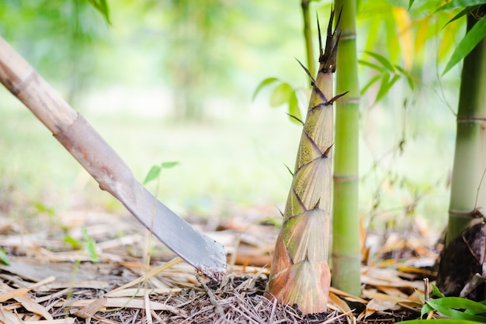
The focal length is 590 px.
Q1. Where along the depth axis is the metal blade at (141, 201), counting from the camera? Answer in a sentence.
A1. Along the camera's viewing axis, the metal blade at (141, 201) is 72.3 centimeters out.

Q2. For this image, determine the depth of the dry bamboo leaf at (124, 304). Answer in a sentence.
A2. From where the picture was taken, the dry bamboo leaf at (124, 304) is about 76.3 centimeters away.

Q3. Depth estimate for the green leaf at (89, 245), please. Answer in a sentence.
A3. The image puts the green leaf at (89, 245) at a depth of 83.0 centimeters.

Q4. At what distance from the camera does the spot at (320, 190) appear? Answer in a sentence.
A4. In camera coordinates, the spot at (320, 190) has a depth of 72.3 centimeters.

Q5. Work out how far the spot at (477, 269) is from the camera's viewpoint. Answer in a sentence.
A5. The distance from the camera to the spot at (477, 269) is 80.3 centimeters.

